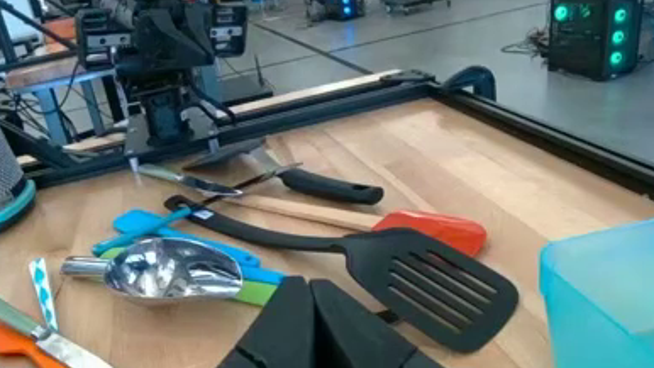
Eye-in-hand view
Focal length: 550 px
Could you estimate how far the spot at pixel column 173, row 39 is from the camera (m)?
~0.525m
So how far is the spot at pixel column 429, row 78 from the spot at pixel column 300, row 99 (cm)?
~18.3cm
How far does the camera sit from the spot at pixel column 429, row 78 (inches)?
~31.7in
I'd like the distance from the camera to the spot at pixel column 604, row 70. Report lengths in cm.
~337.6cm
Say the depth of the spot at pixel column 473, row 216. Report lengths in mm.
~473mm
